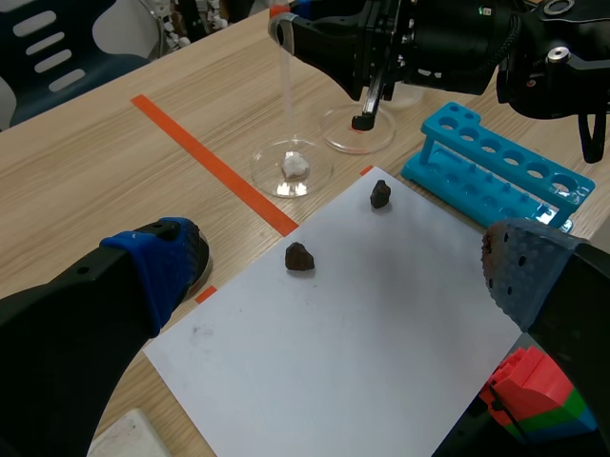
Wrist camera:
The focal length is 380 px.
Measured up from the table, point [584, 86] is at 6.7 in.
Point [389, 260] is 0.0 in above the table.
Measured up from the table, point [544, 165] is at 3.0 in.
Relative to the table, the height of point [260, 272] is 0.0 in.
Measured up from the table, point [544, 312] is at 8.6 in.
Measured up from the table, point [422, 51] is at 6.8 in.
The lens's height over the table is 12.0 in.
